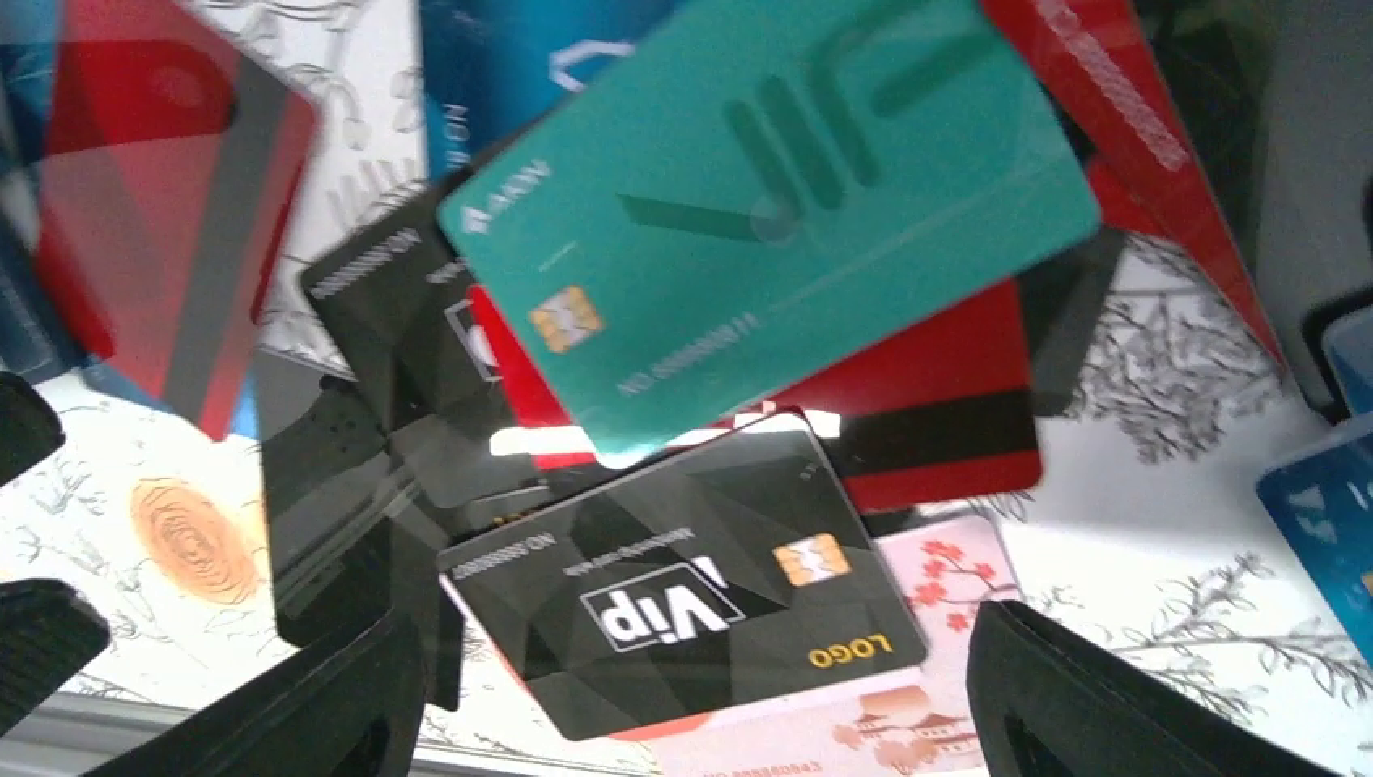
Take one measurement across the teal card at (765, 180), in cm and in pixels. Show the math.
True size ~ 8.5 cm
Endpoints: (504, 311), (1016, 56)
Apparent size = sqrt((1016 - 504)**2 + (311 - 56)**2) = 572 px
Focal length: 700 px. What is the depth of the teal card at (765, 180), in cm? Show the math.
Depth = focal length * true size / apparent size = 700 * 8.5 / 572 = 10.4 cm
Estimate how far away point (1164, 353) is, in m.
0.095
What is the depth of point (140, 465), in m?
0.170
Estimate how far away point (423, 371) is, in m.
0.132
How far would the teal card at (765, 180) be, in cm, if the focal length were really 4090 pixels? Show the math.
Depth = focal length * true size / apparent size = 4090 * 8.5 / 572 = 60.8 cm
